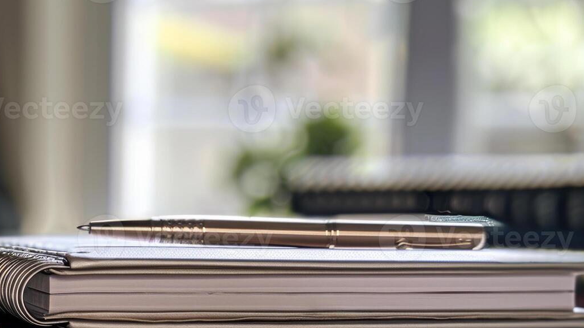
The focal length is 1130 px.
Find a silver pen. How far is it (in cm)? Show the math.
Position in the image: (295, 232)
Edge pixels: (81, 225), (482, 236)
Size in pixels = sqrt((482 - 81)^2 + (236 - 225)^2) = 401 px
True size: about 9.9 cm
Distance from the camera = focal length * true size / size in pixels = 1130 * 9.9 / 401 = 27.9 cm
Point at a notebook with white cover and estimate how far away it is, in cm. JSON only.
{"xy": [263, 286], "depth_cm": 26.7}
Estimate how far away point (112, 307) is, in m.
0.256
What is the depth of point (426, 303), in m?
0.281
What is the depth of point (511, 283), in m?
0.289
